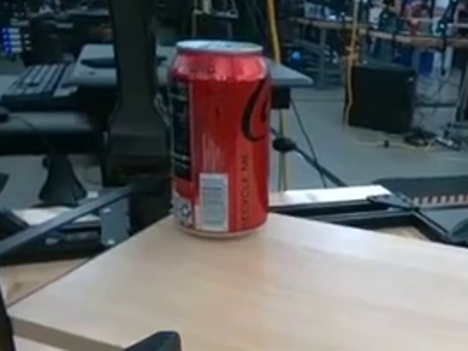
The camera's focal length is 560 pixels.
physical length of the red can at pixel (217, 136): 12.2 centimetres
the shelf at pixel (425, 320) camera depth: 30.7 centimetres
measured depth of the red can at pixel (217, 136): 34.9 centimetres
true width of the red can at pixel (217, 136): 6.2 centimetres
